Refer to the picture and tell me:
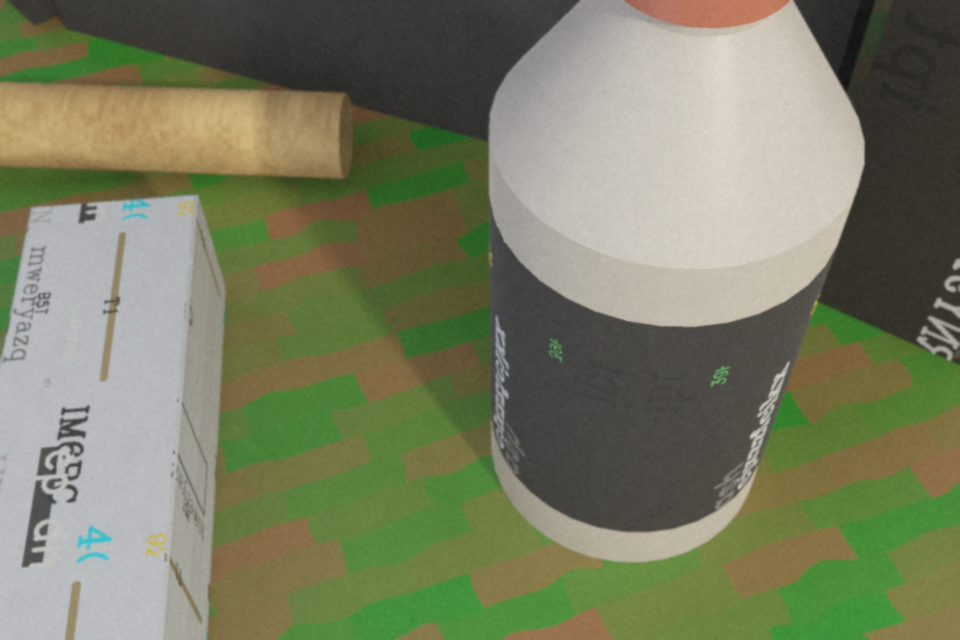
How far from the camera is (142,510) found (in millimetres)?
231

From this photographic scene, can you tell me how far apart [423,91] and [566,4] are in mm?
62

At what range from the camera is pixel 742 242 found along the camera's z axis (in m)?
0.181

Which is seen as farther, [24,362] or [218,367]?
[218,367]

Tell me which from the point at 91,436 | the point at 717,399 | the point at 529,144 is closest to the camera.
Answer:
the point at 529,144

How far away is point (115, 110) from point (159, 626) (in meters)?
0.167

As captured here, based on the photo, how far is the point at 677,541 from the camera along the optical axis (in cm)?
26.0

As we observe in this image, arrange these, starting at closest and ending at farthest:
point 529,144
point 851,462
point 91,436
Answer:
1. point 529,144
2. point 91,436
3. point 851,462

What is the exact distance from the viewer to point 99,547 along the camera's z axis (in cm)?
22.6

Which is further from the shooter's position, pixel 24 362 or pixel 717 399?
pixel 24 362

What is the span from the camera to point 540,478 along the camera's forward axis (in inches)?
9.89

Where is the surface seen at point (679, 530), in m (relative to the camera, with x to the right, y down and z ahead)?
(0.045, 0.047, 0.256)

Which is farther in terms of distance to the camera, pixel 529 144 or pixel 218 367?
pixel 218 367

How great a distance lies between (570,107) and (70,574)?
0.436 ft

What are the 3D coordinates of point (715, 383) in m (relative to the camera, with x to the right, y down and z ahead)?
(0.043, 0.012, 0.209)

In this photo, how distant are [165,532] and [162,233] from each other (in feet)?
0.269

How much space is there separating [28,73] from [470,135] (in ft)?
0.489

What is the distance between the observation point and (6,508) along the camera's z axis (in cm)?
23.2

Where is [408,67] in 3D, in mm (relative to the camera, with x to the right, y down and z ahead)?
(-21, -76, 341)

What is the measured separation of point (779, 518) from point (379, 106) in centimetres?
17.7

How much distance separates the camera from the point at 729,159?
0.578 feet

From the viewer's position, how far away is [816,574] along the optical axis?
0.263 m

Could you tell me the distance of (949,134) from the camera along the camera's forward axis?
0.251 metres
